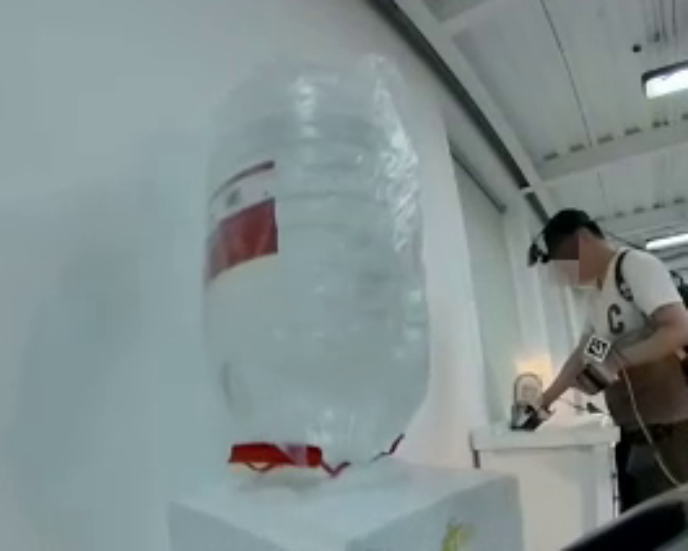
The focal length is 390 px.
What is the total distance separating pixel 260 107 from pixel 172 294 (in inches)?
13.47

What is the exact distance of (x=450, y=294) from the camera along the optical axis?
1.46 meters

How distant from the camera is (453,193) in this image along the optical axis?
1.78 metres

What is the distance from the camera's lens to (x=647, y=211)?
3686 millimetres

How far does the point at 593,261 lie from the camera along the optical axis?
3.901ft

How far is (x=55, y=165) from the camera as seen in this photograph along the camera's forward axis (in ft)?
1.69

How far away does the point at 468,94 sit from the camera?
87.66 inches

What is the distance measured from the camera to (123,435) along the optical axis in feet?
1.55

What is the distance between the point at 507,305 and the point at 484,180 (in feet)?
3.04

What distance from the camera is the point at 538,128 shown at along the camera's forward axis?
2716mm

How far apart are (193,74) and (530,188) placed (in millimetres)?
2953

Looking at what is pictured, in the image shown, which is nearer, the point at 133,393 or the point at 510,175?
the point at 133,393

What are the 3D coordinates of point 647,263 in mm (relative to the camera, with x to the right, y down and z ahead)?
(937, -68, 1066)

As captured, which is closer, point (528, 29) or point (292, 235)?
point (292, 235)

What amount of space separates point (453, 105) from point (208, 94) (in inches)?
70.37

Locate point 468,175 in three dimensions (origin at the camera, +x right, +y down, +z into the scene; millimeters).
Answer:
(855, -704, 2686)

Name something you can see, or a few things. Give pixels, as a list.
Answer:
- person [624,341]

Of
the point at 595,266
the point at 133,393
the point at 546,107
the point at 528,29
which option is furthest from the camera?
the point at 546,107
